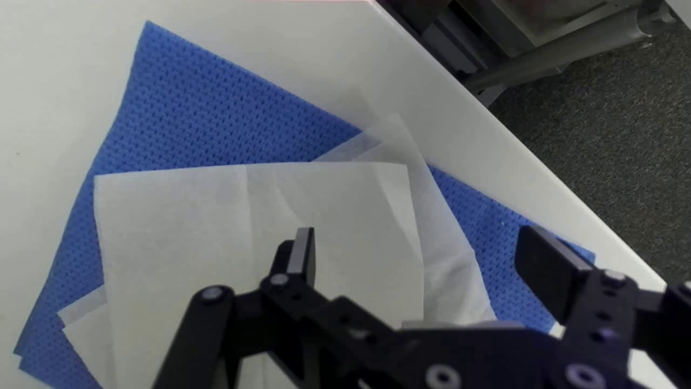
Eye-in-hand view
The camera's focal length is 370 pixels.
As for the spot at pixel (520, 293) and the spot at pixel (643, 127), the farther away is the spot at pixel (643, 127).
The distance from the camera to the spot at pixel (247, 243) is 18.1 centimeters.
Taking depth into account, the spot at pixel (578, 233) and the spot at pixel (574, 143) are 109.4 centimeters apart.
